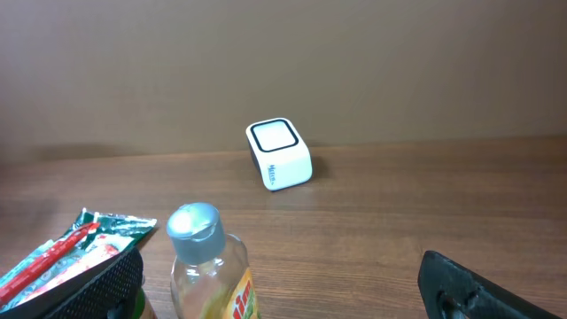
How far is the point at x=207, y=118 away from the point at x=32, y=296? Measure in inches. The distance is about 17.2 in.
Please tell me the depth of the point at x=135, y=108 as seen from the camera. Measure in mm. Approximately 673 mm.
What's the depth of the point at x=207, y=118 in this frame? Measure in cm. Approximately 65.2 cm.
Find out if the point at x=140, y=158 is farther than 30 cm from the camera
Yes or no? Yes
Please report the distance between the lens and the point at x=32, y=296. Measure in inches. Depth: 11.7 in.
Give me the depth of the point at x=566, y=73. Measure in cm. About 48.8 cm.
